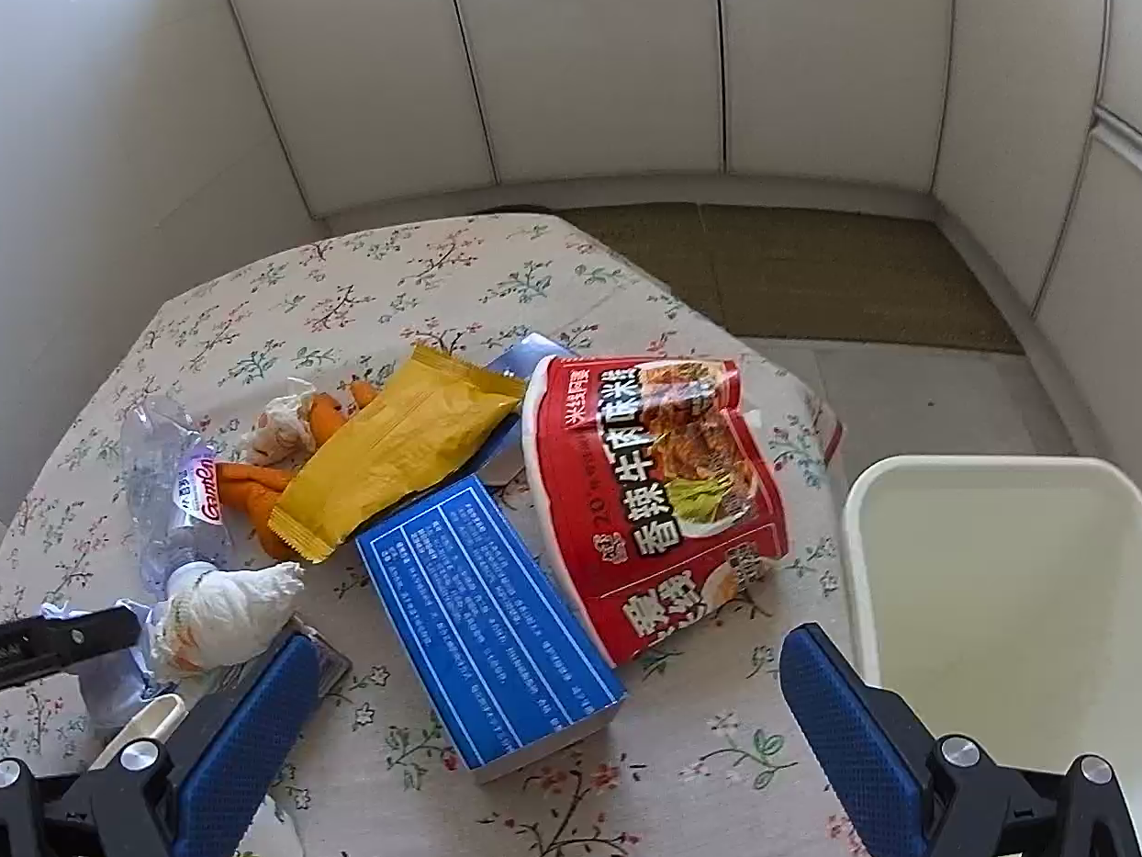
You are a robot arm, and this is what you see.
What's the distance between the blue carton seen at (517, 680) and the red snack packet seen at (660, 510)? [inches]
3.0 inches
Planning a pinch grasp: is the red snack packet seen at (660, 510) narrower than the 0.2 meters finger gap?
yep
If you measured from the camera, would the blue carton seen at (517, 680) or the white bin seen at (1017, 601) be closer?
the blue carton
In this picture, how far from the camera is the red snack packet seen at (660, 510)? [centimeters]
19.5 centimeters
